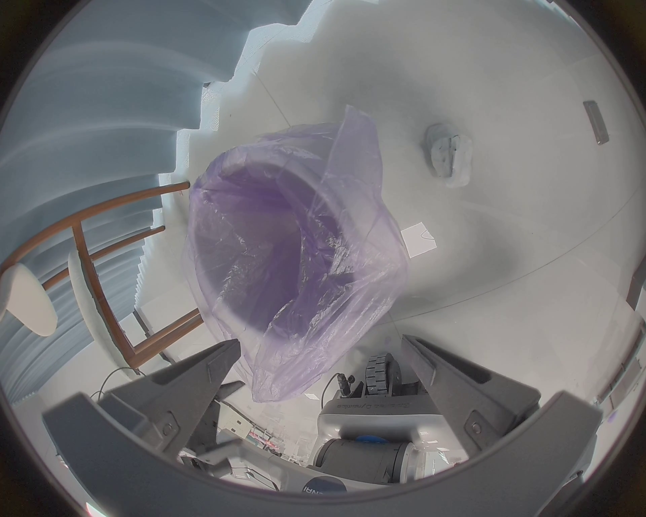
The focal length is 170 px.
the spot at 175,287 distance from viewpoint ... 83.0 cm.
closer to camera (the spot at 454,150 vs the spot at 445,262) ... The spot at 454,150.
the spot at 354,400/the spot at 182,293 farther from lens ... The spot at 182,293.
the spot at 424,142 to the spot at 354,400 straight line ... 57.4 cm.
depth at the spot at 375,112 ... 25.8 cm.
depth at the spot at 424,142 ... 25.2 cm.
